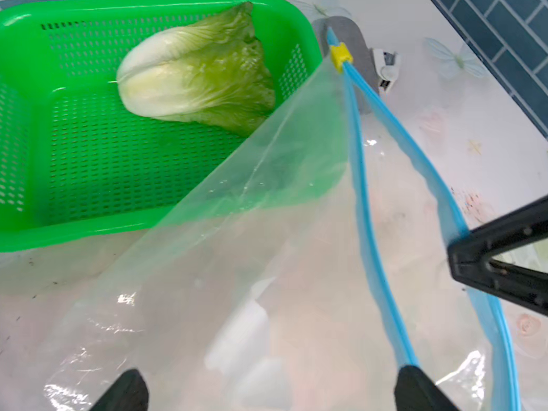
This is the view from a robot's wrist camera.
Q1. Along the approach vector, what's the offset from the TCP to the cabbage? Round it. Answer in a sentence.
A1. The along-axis distance from the fingertips to the cabbage works out to 32 centimetres.

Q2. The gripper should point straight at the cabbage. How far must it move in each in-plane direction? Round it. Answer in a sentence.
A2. To point right at the cabbage, I need to shift 8 centimetres to the left and 0 centimetres up.

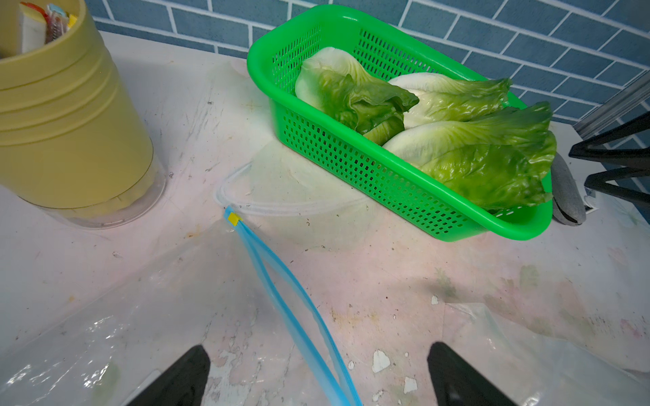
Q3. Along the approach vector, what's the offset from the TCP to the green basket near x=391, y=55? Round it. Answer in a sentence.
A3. The along-axis distance from the fingertips to the green basket works out to 36 centimetres.

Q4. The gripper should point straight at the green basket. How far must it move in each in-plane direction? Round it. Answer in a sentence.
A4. To point right at the green basket, I need to shift 11 centimetres to the right and 14 centimetres up.

